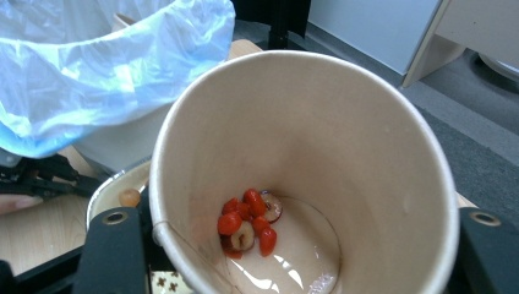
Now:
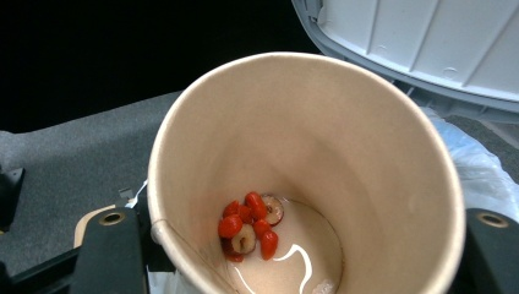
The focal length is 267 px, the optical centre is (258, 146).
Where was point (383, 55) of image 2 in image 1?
out of view
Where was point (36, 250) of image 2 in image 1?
out of view
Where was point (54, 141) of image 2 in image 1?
out of view
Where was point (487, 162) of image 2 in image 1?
out of view
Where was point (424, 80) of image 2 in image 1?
out of view
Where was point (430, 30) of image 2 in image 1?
out of view
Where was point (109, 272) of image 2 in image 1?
on the gripper
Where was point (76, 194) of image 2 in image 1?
out of view
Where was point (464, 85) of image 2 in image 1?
out of view
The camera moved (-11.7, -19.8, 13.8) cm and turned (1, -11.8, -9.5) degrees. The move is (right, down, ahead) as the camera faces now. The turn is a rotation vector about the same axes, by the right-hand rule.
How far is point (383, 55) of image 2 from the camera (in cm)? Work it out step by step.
Match in image 1: out of view, so can't triangulate
Depth ~ 19.1 cm
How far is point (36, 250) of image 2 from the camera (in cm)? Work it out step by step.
Match in image 1: out of view, so can't triangulate
Depth ~ 98.2 cm
